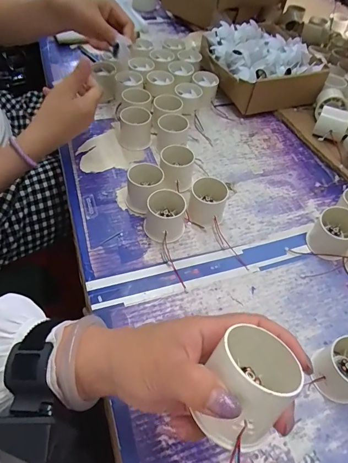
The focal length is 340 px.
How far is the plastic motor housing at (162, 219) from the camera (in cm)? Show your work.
Endpoints: (167, 189), (167, 243)
Real span ≈ 7.2 cm
Span in the image = 243 - 189 = 54 px
Distance from the camera = focal length · real span / span in the image = 340 · 7.2 / 54 = 45.3 cm
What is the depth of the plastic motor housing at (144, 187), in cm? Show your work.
Endpoints: (144, 162), (144, 214)
Real span ≈ 7.4 cm
Span in the image = 214 - 162 = 52 px
Distance from the camera = focal length · real span / span in the image = 340 · 7.4 / 52 = 48.4 cm
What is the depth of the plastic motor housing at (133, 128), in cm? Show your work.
Endpoints: (135, 106), (135, 150)
Real span ≈ 7.5 cm
Span in the image = 150 - 106 = 44 px
Distance from the camera = focal length · real span / span in the image = 340 · 7.5 / 44 = 58.0 cm
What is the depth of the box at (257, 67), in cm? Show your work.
Endpoints: (203, 66), (325, 66)
Real span ≈ 25.0 cm
Span in the image = 325 - 203 = 122 px
Distance from the camera = focal length · real span / span in the image = 340 · 25.0 / 122 = 69.7 cm
